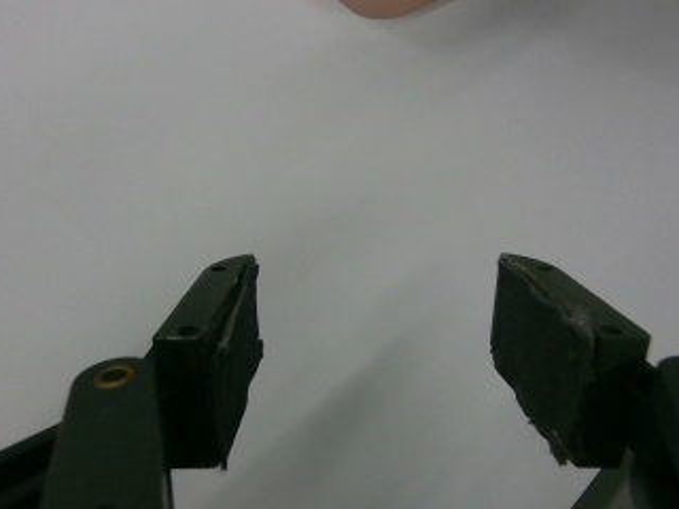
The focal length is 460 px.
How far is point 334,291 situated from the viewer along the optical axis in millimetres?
176

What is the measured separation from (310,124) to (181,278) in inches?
3.62

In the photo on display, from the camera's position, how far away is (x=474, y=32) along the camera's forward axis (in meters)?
0.244

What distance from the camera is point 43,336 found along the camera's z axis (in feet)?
0.558

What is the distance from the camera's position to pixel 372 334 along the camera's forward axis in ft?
0.551

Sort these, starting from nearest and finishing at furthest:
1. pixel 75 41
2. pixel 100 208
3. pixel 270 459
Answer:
pixel 270 459 < pixel 100 208 < pixel 75 41

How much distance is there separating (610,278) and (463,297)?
0.189 feet

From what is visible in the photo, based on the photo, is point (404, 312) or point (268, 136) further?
point (268, 136)

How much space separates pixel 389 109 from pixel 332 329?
109 mm

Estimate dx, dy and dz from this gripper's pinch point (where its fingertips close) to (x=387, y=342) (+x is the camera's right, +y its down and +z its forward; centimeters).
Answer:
(0.8, 2.4, 5.3)

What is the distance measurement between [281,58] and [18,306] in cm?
16.7

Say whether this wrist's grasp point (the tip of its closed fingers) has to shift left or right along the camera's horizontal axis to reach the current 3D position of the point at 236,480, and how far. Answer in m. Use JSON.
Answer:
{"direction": "left", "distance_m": 0.042}

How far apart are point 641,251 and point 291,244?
0.455 ft

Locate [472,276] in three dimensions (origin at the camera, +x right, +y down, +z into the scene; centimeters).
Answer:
(5.1, 0.9, 17.7)

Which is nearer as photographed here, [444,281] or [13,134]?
[444,281]

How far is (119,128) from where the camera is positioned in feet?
0.723

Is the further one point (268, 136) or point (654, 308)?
point (268, 136)

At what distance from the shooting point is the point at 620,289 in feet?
0.571

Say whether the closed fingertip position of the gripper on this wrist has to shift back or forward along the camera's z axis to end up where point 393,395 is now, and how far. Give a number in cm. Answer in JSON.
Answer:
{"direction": "forward", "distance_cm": 4.4}

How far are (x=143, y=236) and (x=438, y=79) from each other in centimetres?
15.5

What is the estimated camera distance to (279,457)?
14.9 cm

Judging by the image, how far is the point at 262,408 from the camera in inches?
6.14

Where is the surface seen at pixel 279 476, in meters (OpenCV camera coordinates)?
(-0.019, 0.071, 0.146)

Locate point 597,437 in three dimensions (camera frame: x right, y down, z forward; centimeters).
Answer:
(4.1, 2.9, 7.2)

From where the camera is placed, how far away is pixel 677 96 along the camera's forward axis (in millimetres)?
214

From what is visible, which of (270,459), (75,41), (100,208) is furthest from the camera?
(75,41)

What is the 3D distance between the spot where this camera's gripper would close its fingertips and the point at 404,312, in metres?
0.061
